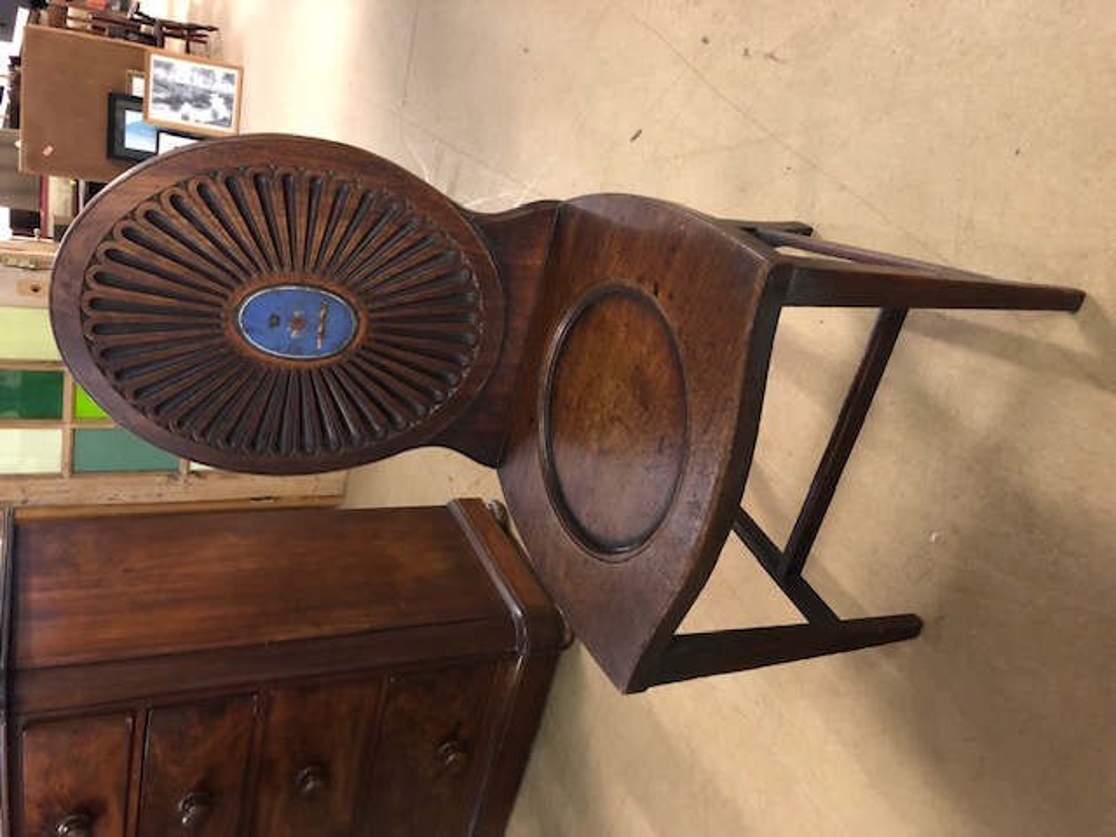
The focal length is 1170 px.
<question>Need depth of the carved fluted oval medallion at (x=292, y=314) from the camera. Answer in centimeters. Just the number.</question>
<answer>109.4</answer>
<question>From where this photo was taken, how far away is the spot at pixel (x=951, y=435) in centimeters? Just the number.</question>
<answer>113.2</answer>
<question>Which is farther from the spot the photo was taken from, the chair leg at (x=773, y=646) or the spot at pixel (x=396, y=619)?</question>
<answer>spot at pixel (x=396, y=619)</answer>
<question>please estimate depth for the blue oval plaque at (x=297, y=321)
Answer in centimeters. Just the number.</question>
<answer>109.7</answer>
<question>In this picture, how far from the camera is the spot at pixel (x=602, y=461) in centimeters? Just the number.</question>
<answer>103.2</answer>
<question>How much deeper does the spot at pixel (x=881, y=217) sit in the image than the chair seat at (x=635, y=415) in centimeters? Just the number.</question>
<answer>21.5</answer>
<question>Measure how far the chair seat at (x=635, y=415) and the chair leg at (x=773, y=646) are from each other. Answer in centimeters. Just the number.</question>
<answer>22.9</answer>
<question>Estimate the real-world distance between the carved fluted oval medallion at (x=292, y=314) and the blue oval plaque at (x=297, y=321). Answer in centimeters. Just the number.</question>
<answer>0.8</answer>
